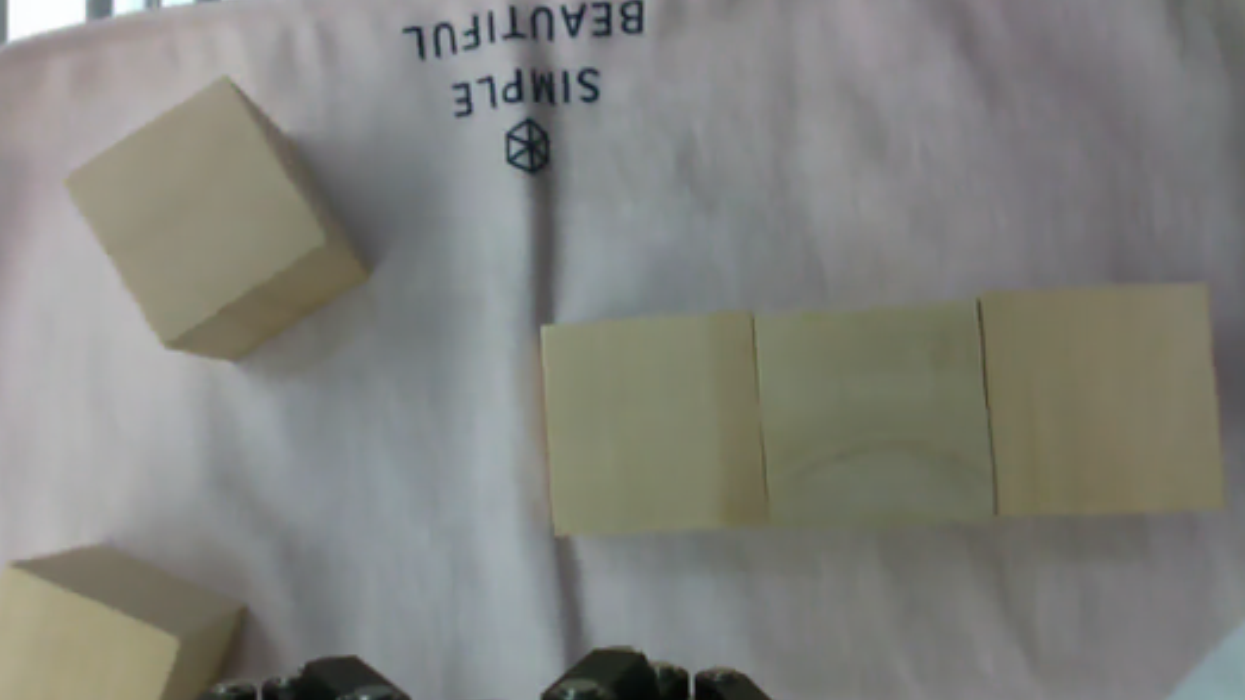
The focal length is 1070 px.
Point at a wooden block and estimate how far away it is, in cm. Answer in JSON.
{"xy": [1098, 353], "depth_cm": 28.8}
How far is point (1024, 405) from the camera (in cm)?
28.9
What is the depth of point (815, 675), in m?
0.345
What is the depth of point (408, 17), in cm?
36.9
